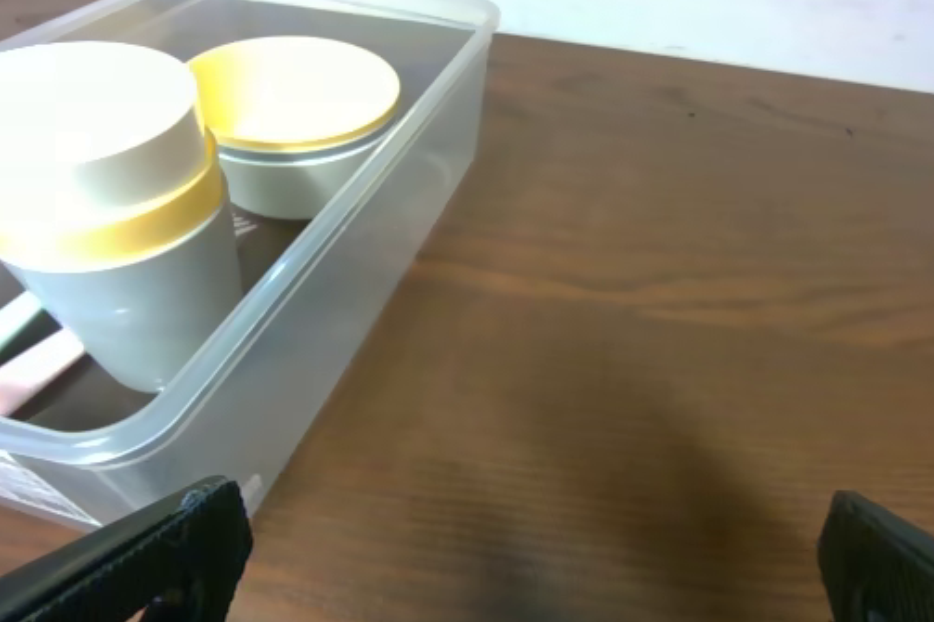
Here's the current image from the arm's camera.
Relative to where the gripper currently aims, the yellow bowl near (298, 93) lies 5.4 inches left and 1.7 inches up.
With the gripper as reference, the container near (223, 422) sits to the left.
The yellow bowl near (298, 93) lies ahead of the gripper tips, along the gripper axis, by 12.0 inches.
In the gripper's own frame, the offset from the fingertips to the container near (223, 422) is 3.5 inches left, 1.2 inches down and 2.9 inches forward.
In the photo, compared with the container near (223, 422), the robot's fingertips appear lower.
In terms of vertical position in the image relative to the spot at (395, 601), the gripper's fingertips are further up.
